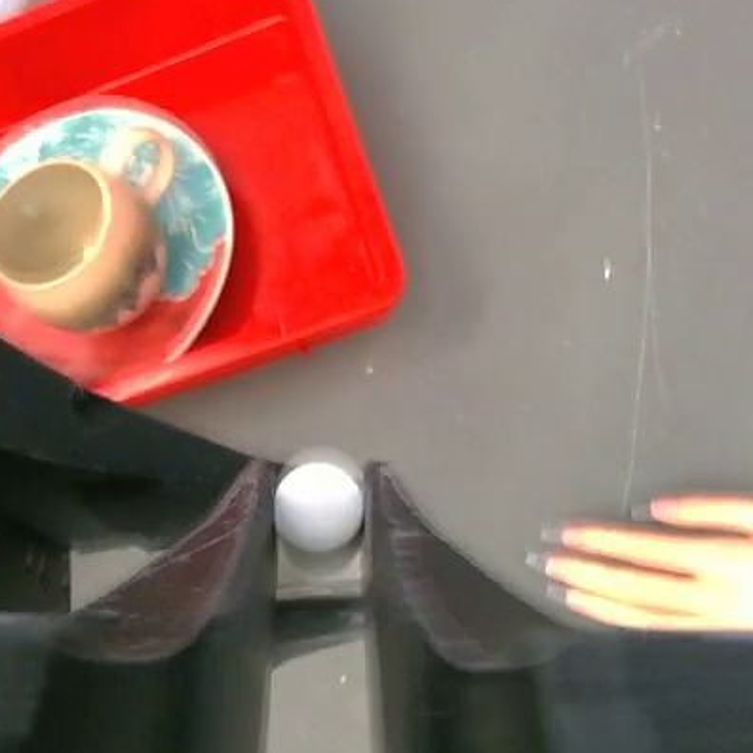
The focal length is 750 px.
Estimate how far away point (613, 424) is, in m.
0.44
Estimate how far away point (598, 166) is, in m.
0.48
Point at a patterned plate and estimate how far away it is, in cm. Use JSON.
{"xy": [111, 360], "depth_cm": 49.6}
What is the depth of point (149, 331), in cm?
49.5
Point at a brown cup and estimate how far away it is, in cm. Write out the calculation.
Location: (73, 240)
Endpoints: (66, 328), (83, 161)
Size in pixels = √((83 − 66)² + (328 − 161)²) = 168 px
Actual size ≈ 9.9 cm
Distance = focal length × actual size / size in pixels = 750 × 9.9 / 168 = 44.2 cm
